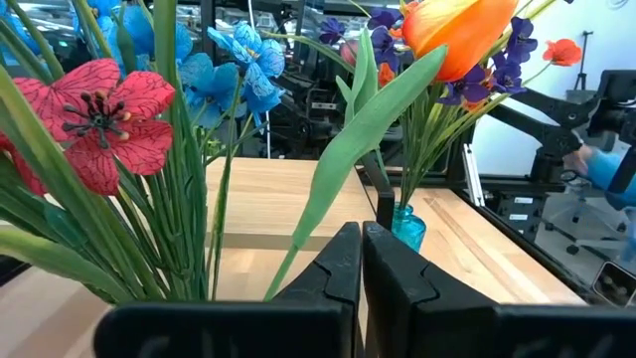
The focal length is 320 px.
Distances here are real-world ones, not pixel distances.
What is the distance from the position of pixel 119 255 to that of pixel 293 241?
79 millimetres

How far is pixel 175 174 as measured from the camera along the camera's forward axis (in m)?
0.12

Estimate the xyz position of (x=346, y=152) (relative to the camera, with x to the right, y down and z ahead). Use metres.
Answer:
(0.012, -0.013, 0.146)

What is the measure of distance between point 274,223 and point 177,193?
11.8cm

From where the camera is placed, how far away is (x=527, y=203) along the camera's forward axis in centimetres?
80.2

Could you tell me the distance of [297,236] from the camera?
0.16 m

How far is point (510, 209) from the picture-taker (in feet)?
2.65

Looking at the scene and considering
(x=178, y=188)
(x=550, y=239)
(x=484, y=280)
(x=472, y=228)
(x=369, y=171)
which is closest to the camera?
(x=178, y=188)

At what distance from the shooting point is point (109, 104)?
0.08 meters

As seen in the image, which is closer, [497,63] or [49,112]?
[49,112]

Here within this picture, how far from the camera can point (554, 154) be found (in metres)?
0.79

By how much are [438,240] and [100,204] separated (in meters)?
0.53

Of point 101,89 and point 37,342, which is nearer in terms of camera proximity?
point 101,89

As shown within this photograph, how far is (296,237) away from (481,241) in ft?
1.60

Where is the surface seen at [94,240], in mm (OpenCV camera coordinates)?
(-60, 15, 84)

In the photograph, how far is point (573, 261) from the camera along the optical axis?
218.6cm

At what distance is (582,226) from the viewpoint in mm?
2733

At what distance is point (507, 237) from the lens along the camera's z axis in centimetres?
56.5

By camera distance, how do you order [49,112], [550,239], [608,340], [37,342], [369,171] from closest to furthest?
[608,340] < [49,112] < [369,171] < [37,342] < [550,239]

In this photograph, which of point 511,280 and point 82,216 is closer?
point 82,216

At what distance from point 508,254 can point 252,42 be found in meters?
0.52

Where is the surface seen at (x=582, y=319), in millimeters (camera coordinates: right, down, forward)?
(28, 15, 34)

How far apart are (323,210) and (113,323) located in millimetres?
122
